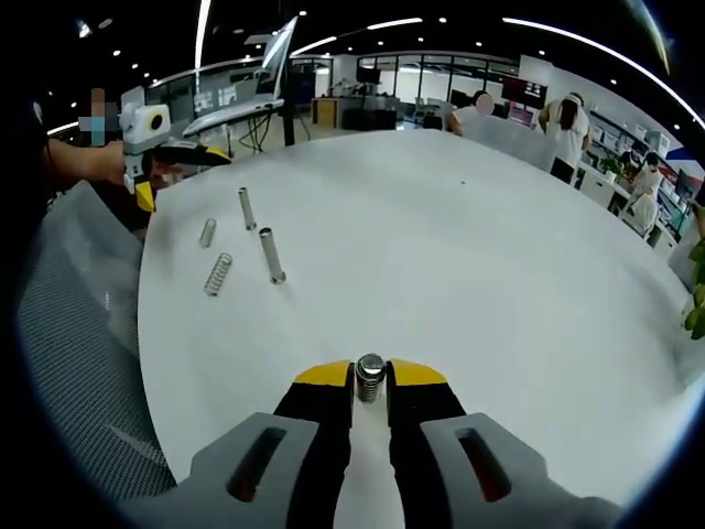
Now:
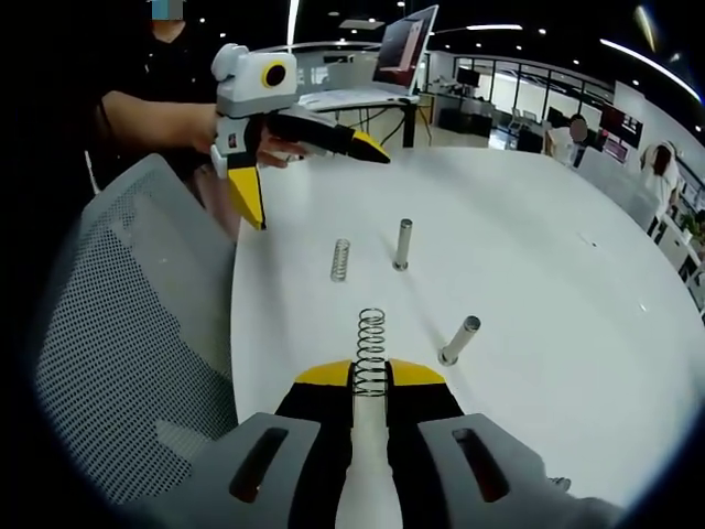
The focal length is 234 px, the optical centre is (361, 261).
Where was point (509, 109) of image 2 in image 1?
[413, 99]
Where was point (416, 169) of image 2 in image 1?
[288, 161]
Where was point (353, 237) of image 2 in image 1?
[222, 219]
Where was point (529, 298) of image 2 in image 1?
[369, 229]
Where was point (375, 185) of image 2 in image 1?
[248, 181]
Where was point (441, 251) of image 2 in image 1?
[288, 213]
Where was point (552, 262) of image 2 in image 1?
[404, 202]
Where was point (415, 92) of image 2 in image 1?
[284, 96]
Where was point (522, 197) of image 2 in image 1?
[387, 163]
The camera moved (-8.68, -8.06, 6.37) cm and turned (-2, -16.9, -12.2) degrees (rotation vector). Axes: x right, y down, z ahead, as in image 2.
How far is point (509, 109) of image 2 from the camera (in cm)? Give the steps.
In image 1: (413, 99)
Lens distortion: too large to triangulate
Depth ≈ 378.2 cm
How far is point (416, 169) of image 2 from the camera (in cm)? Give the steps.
In image 1: (288, 161)
Lens distortion: too large to triangulate
Depth ≈ 46.7 cm
